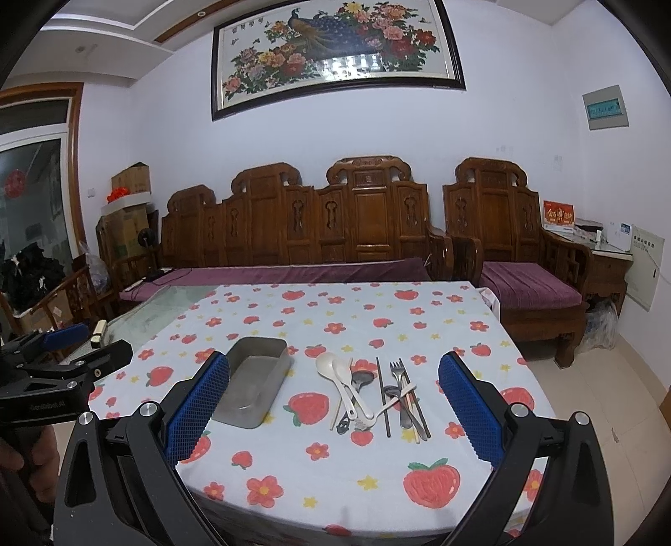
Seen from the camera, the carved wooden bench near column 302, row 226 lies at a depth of 1.61 m.
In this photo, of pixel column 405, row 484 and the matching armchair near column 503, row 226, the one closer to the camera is pixel column 405, row 484.
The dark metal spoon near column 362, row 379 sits 0.47 m from the camera.
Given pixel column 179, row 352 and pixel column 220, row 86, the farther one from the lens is pixel column 220, row 86.
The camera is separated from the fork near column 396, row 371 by 0.49 m.
